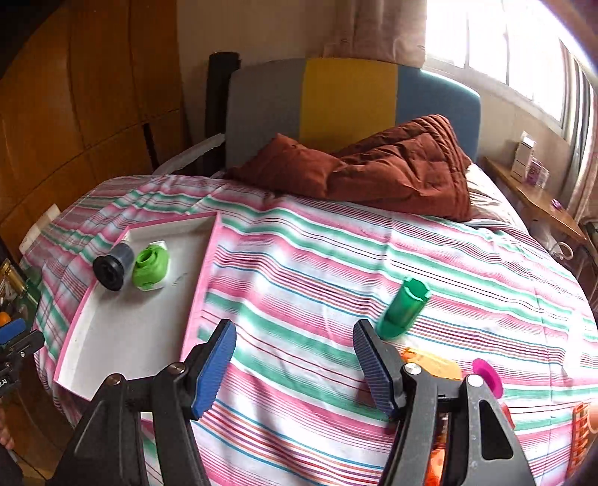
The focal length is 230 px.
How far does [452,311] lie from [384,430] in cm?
17.4

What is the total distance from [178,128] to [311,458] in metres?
1.601

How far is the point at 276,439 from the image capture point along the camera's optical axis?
148 mm

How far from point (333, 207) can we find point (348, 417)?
0.328m

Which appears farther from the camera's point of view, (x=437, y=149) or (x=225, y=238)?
(x=437, y=149)

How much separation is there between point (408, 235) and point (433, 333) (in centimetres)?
17.5

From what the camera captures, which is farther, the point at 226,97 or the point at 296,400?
the point at 226,97

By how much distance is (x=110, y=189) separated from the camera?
0.580 m

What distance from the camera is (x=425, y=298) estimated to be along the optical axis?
192mm

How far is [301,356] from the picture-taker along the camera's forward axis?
0.208 meters

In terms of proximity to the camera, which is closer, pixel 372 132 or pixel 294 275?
pixel 294 275

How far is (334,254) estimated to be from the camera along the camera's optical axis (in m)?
0.310

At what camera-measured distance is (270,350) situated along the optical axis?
0.696 feet

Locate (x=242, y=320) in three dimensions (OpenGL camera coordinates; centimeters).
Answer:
(-5.2, -6.1, -22.6)

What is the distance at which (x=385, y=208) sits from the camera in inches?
15.17

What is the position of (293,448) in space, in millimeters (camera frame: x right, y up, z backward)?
(0, -153, -142)

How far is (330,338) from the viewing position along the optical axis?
0.729 feet
